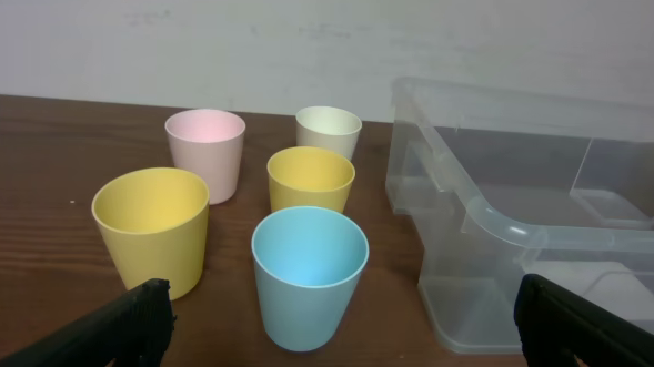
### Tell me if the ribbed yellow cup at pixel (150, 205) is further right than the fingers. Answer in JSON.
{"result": false}

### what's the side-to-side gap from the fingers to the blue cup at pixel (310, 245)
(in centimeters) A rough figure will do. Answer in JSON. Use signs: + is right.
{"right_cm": -2}

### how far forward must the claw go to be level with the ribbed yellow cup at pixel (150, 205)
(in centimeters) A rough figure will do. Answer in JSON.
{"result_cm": 18}

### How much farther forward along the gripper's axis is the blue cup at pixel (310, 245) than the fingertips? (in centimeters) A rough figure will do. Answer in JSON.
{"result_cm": 15}

